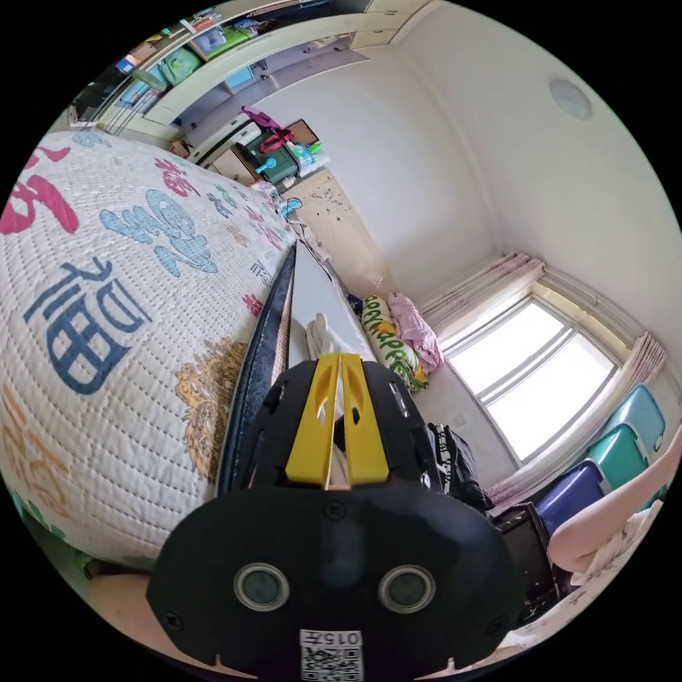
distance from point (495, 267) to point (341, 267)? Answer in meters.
Looks like 2.29 meters.
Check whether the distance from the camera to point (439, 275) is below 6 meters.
Yes
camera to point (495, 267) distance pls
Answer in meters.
I'd estimate 2.41 meters.
